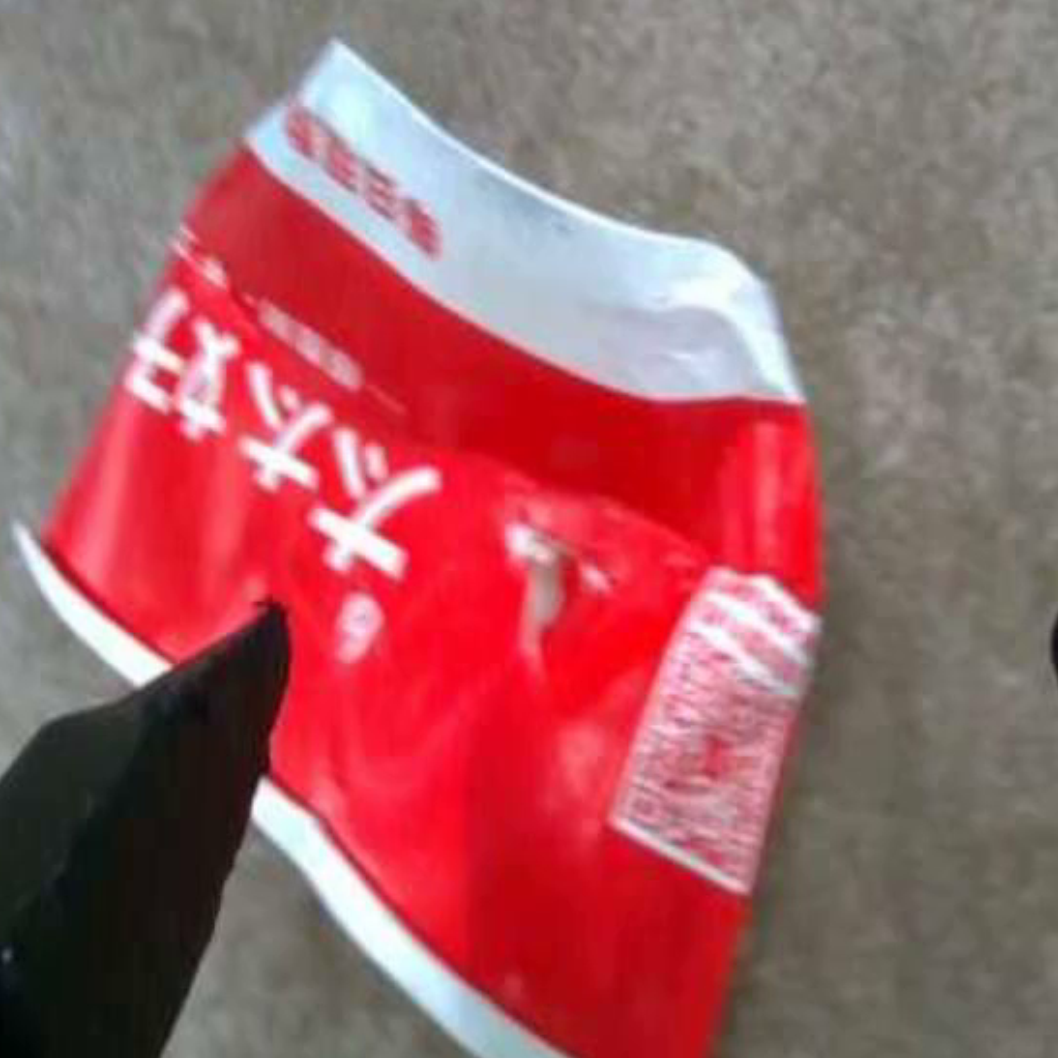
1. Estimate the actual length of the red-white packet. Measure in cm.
14.3 centimetres
